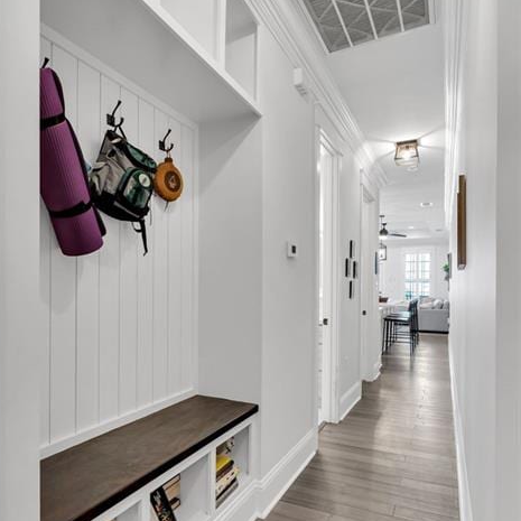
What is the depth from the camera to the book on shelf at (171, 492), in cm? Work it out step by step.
Edges: (174, 477), (174, 510)
Actual size parallel to the image plane ≈ 14.0 cm
Size in the image = 510 - 477 = 33 px
Focal length ≈ 410 px
Depth = focal length × actual size / size in the image = 410 × 14.0 / 33 = 173.9 cm
